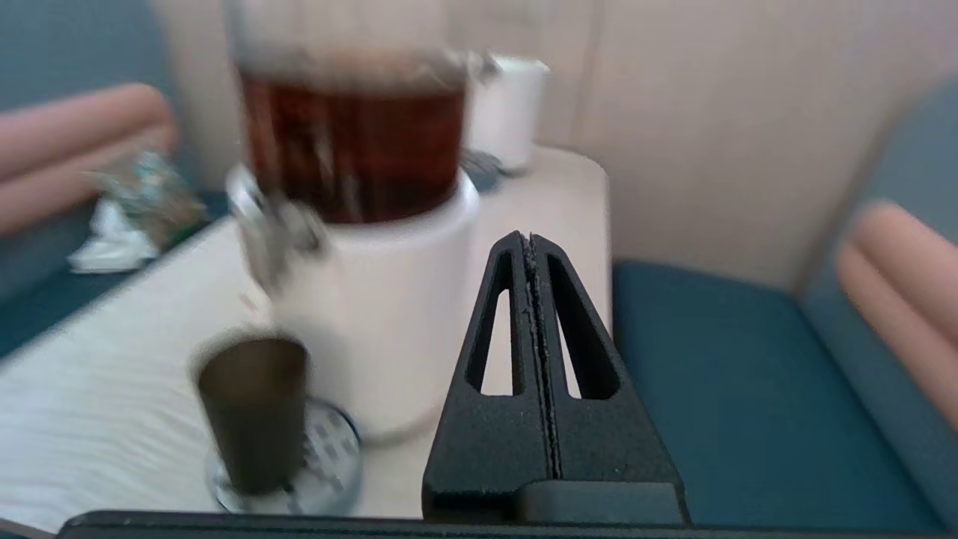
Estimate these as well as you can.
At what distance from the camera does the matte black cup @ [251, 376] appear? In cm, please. Roughly 35.8 centimetres from the viewpoint.
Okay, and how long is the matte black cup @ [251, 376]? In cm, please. Roughly 12.0 centimetres at its longest.
